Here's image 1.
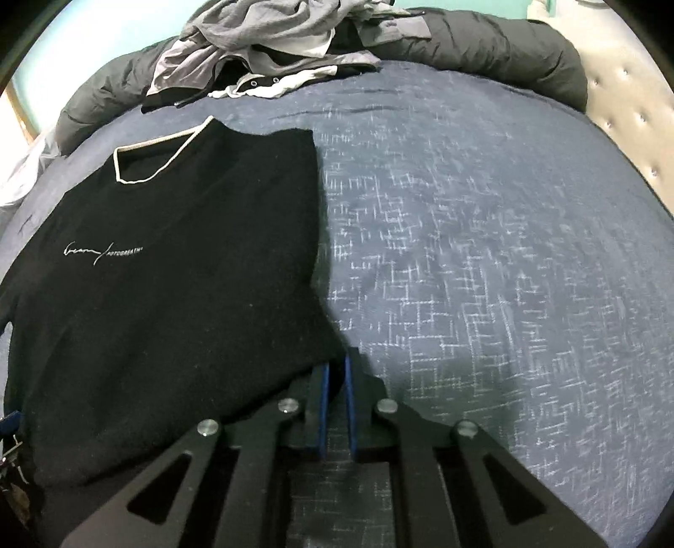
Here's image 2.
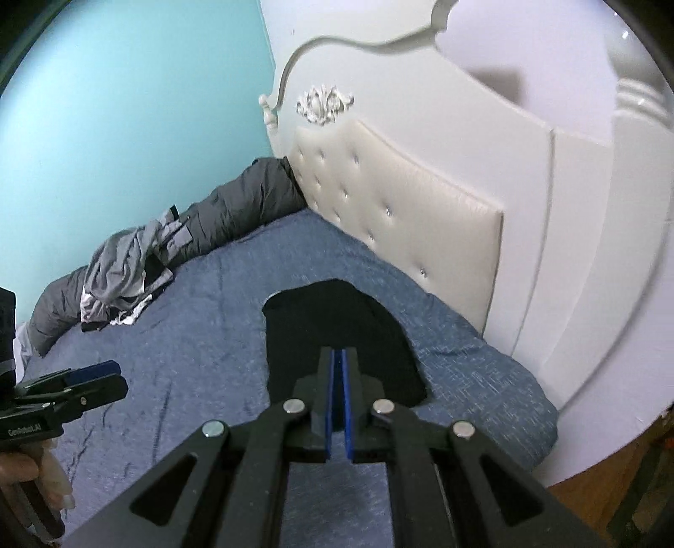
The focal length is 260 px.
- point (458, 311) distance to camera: 416 mm
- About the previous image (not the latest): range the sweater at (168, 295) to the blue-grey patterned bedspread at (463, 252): 186 mm
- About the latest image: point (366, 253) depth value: 618 mm
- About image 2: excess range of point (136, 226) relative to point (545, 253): 770 mm
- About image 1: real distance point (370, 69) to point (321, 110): 255 mm
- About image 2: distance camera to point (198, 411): 403 mm
